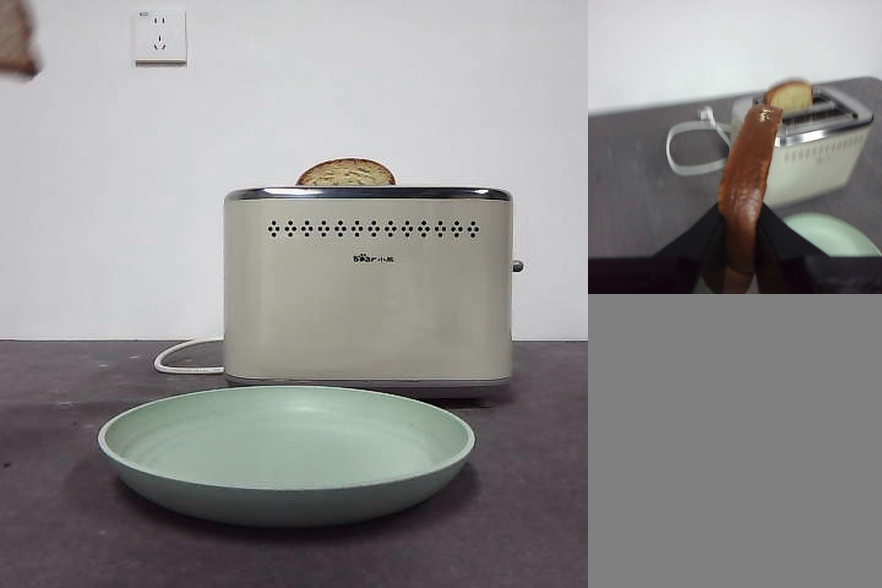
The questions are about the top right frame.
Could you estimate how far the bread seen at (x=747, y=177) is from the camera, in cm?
About 10 cm.

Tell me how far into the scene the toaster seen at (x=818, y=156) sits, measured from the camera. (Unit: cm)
That's 47 cm.

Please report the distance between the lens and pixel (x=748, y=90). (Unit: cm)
Depth: 97 cm.

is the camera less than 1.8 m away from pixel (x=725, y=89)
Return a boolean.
true

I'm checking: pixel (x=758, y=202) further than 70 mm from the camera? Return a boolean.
true

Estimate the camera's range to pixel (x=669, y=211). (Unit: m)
About 0.53 m from the camera.

